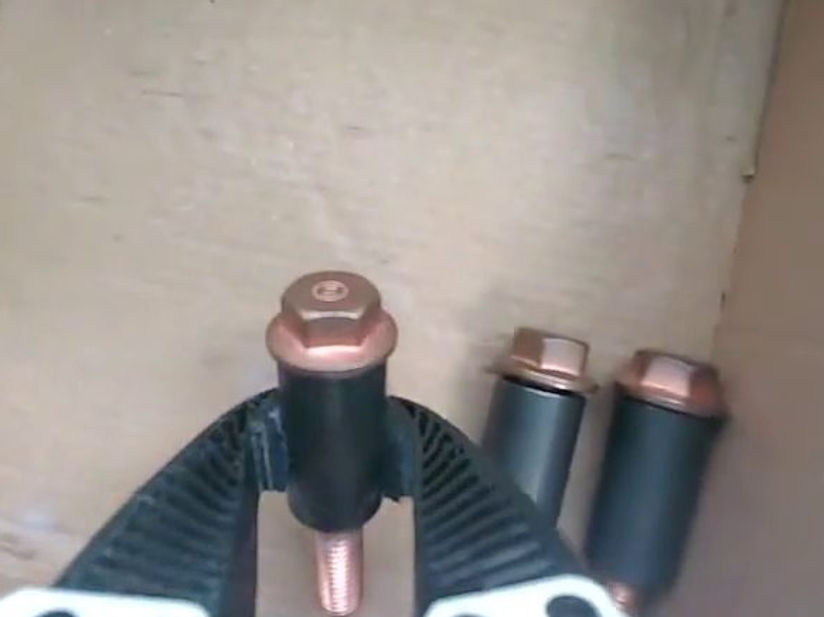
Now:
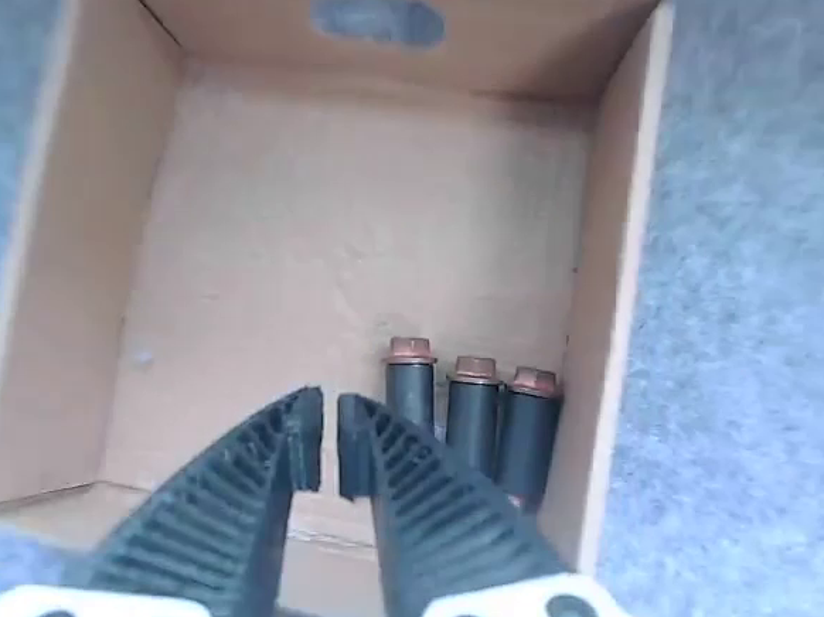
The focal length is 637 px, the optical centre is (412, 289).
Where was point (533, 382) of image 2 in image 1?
[683, 388]
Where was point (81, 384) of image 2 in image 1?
out of view
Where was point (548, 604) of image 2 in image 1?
on the gripper
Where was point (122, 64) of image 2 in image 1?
out of view
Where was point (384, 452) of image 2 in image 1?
on the gripper
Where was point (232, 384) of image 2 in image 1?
[133, 348]
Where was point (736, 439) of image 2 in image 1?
out of view
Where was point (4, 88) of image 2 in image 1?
out of view
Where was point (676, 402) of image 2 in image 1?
out of view
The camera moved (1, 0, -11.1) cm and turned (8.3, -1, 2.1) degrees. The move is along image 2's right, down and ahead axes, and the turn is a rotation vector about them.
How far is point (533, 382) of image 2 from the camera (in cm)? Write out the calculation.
Match in image 1: (683, 388)
Lens distortion: small
Without the rotation = (683, 388) rotated by (-8.3, 1, -2.1) degrees = (711, 476)
Parallax in x = 711 - 533 = 178 px
Pixels from centre = 711 - 412 = 299 px
Depth = (focal length * move right - pixels from centre * move ahead) / parallax = (637 * 1 - 299 * (-11.1)) / 178 = (637 - (-3318.9)) / 178 = 3955.9 / 178 = 22.2 cm
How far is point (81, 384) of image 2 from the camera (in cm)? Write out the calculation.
Match in image 1: out of view, so can't triangulate
Estimated depth: about 25.0 cm
